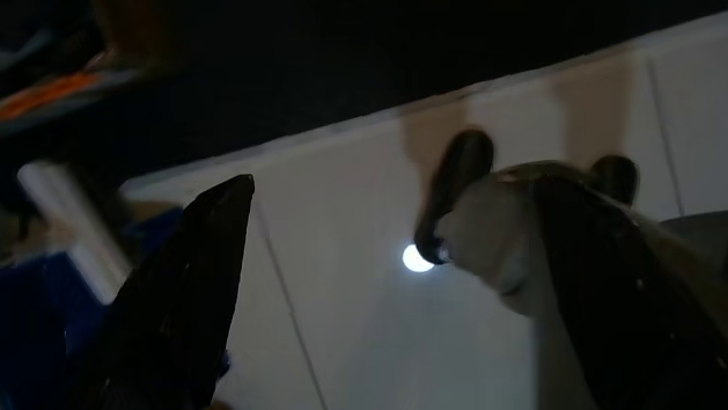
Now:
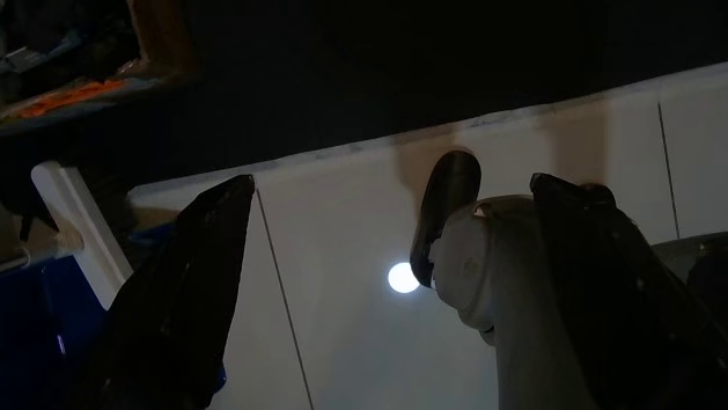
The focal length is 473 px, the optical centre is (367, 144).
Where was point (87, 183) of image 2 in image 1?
[77, 180]
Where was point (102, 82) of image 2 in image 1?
[72, 77]
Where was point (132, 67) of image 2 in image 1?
[100, 60]
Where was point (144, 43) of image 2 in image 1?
[109, 35]
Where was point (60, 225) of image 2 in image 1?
[51, 223]
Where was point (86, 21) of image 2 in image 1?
[53, 17]
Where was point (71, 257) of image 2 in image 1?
[64, 255]
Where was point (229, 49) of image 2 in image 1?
[205, 35]
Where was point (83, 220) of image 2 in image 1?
[75, 217]
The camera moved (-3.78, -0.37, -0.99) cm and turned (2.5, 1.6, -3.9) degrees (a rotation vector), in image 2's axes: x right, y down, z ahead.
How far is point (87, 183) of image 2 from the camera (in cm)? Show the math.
In image 1: (77, 180)
Lens distortion: small
Without the rotation = (77, 180) rotated by (-2.5, -1.6, 3.9) degrees = (55, 181)
Shift in x = 55 − 87 = -32 px
Pixels from centre = 55 − 367 = -312 px
Depth = (focal length × move right − pixels from centre × move ahead) / shift = (473 × (-3.78) − (-312) × (-0.99)) / (-32) = (-1787.94 − 308.88) / (-32) = -2096.82 / (-32) = 65.5 cm
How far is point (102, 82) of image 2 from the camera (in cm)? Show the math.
In image 1: (72, 77)
Lens distortion: small
Without the rotation = (72, 77) rotated by (-2.5, -1.6, 3.9) degrees = (60, 76)
Shift in x = 60 − 102 = -42 px
Pixels from centre = 60 − 367 = -307 px
Depth = (focal length × move right − pixels from centre × move ahead) / shift = (473 × (-3.78) − (-307) × (-0.99)) / (-42) = (-1787.94 − 303.93) / (-42) = -2091.87 / (-42) = 49.8 cm
